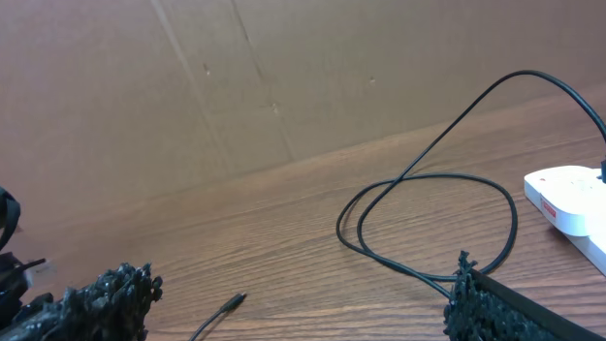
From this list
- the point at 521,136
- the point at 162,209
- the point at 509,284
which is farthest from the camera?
the point at 162,209

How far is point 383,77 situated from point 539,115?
0.824 ft

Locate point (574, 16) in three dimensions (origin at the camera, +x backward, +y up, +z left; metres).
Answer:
(-0.483, 0.239, -0.422)

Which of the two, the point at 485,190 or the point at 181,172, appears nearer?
the point at 485,190

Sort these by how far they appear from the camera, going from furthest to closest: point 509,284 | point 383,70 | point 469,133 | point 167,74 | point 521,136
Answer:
point 167,74, point 383,70, point 469,133, point 521,136, point 509,284

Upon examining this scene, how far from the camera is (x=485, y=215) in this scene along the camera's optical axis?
13.61 inches

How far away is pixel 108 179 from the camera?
749 mm

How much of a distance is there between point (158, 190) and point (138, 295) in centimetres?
71.8

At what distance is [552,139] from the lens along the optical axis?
0.424 m

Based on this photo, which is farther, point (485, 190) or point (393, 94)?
point (393, 94)

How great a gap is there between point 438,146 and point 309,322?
349 mm

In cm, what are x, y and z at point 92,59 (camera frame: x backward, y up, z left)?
(-62.1, 22.2, 42.0)

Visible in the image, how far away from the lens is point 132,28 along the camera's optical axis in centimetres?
58.3

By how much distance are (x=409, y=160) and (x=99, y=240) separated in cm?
62.4

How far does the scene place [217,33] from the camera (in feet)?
1.860

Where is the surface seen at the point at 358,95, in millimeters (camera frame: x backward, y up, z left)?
(-582, 139, -103)

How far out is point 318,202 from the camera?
48.6cm

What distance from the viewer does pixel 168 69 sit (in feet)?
1.997

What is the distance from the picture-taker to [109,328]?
7.9 centimetres

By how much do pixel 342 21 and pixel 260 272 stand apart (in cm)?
42.2

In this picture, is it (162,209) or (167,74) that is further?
(162,209)

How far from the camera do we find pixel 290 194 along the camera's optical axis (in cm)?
53.9

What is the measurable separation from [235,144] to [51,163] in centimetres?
47.2
